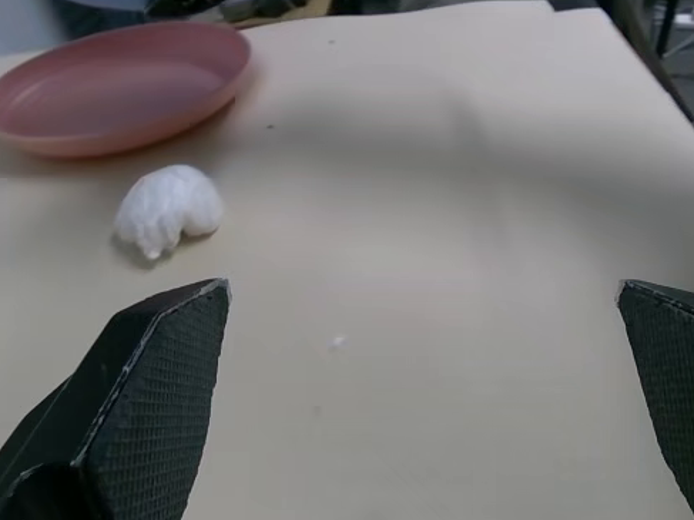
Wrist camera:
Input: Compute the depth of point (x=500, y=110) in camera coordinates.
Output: I'd say 0.350 meters.
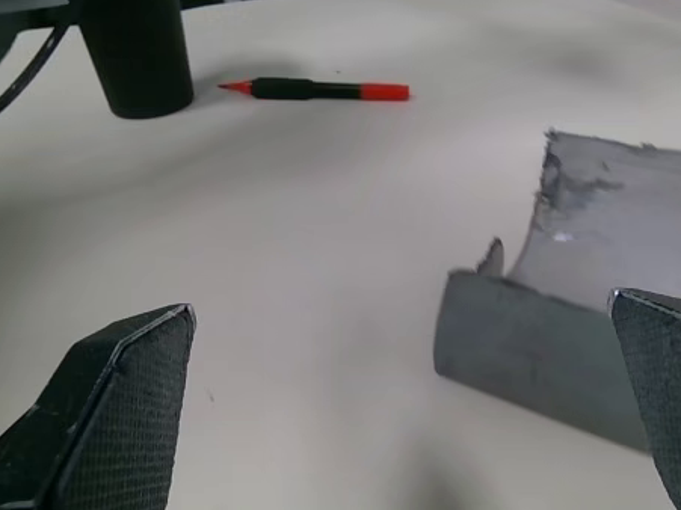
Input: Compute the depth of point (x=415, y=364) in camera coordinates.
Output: I'd say 0.205 meters.
